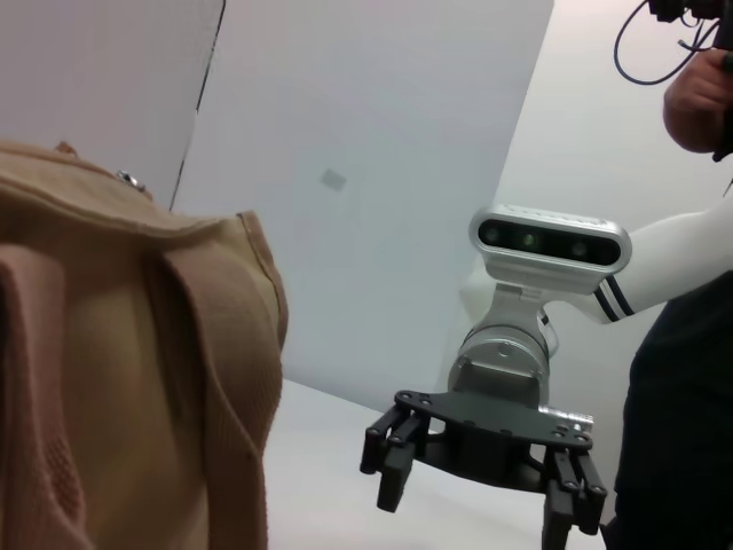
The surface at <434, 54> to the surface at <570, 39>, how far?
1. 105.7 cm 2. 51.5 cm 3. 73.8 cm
3
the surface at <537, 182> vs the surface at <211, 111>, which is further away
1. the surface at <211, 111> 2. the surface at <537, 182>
2
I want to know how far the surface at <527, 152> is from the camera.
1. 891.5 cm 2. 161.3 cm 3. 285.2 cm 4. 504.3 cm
2
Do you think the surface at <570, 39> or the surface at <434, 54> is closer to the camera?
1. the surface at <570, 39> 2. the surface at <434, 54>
2
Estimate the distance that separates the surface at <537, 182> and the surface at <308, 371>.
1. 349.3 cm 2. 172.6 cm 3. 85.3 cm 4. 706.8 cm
3
